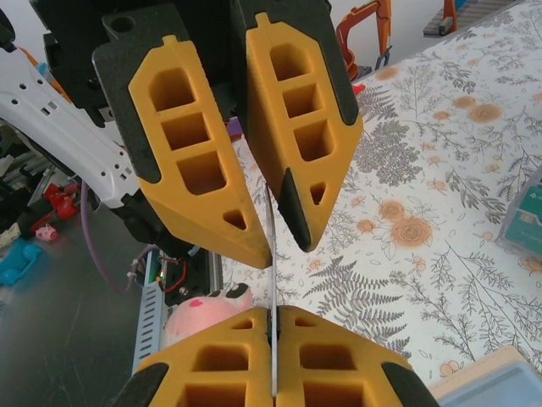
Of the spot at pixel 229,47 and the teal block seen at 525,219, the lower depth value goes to the spot at pixel 229,47.
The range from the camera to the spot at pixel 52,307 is 23.3 in.
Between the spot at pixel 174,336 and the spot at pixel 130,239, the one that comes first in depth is the spot at pixel 174,336.
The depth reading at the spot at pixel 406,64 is 24.6 in.
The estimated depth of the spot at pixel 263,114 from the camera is 4.0 in.
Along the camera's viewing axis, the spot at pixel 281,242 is 18.6 in out.
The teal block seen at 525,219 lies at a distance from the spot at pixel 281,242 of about 11.0 in.
